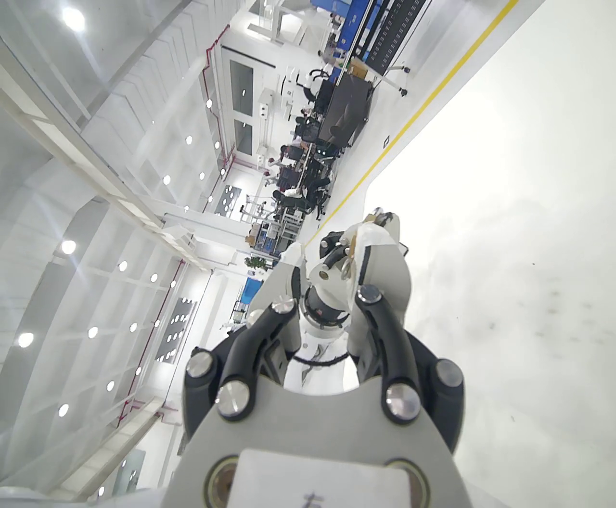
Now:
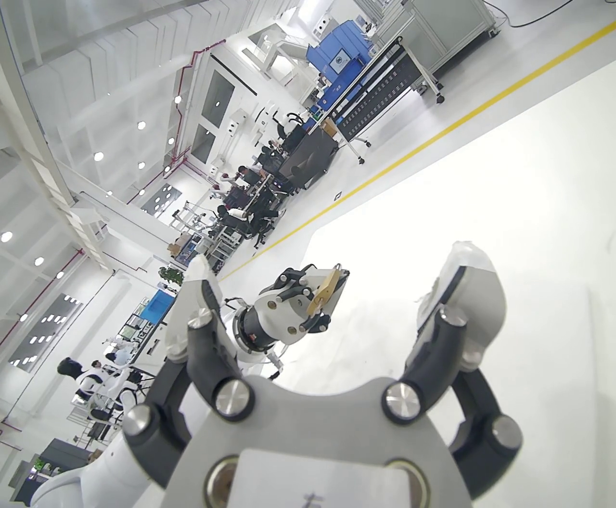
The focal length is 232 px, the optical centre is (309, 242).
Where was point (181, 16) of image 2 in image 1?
[182, 20]
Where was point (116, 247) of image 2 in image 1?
[207, 250]
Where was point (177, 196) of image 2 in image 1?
[238, 193]
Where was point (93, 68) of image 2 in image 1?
[131, 104]
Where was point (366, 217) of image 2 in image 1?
[424, 151]
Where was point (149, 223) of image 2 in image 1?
[225, 223]
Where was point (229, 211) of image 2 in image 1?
[284, 193]
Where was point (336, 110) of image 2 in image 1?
[359, 46]
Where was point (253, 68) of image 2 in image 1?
[263, 41]
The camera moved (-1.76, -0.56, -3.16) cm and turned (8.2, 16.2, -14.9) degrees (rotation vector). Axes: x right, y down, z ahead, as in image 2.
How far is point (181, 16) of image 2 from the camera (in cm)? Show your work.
Same point in image 1: (182, 20)
Lens distortion: too large to triangulate
Estimated depth ≈ 320.2 cm
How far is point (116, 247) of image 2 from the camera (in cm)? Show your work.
Same point in image 1: (207, 250)
Lens distortion: too large to triangulate
Estimated depth ≈ 504.0 cm
